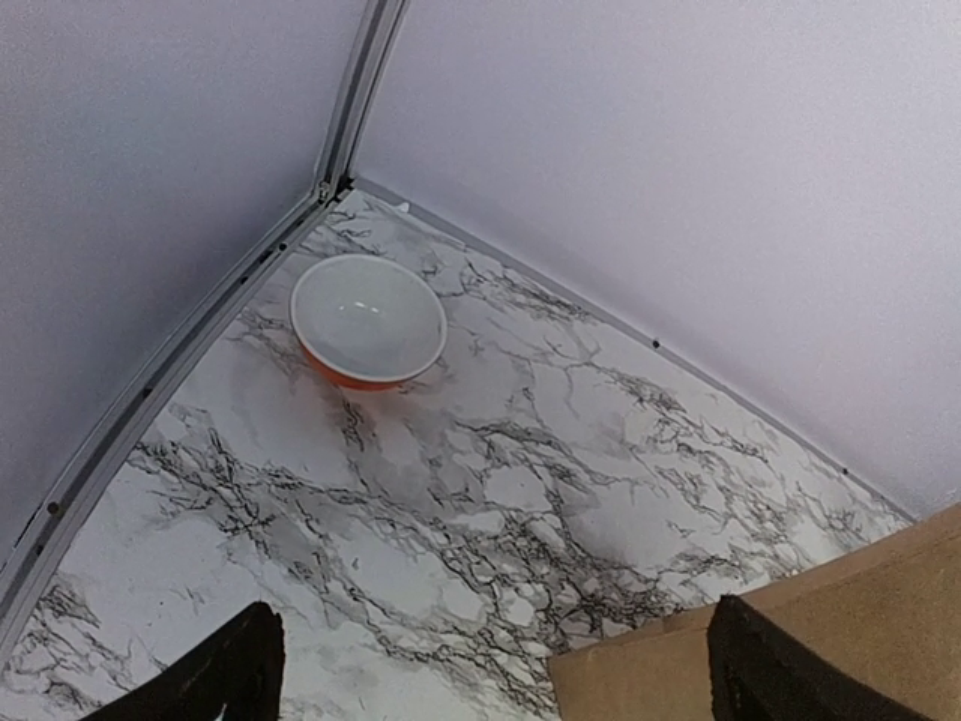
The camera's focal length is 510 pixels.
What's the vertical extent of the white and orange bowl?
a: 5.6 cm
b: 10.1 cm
a
